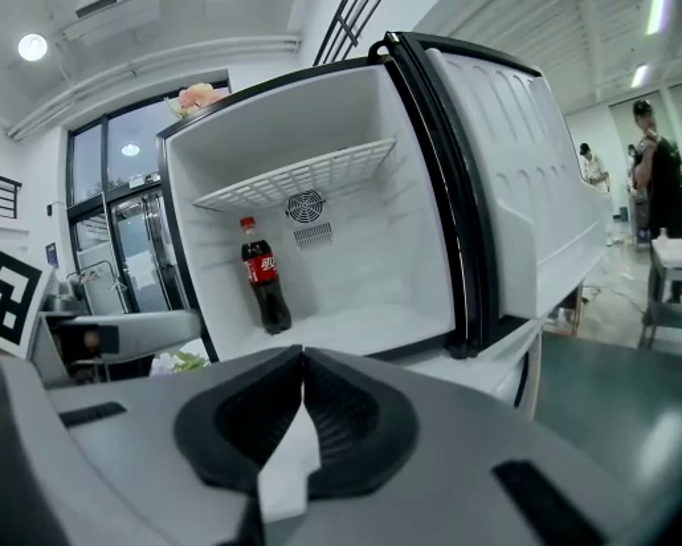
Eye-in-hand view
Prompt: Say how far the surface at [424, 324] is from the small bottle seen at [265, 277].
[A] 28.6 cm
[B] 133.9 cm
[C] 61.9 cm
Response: A

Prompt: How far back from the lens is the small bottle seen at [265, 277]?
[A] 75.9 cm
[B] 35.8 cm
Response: B

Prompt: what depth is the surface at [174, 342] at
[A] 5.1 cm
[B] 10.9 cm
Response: B

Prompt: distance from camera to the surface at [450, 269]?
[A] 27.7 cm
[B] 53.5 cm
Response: A

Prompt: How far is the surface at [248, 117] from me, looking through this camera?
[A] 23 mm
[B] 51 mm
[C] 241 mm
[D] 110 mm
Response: C

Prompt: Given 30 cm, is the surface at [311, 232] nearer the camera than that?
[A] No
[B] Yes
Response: A

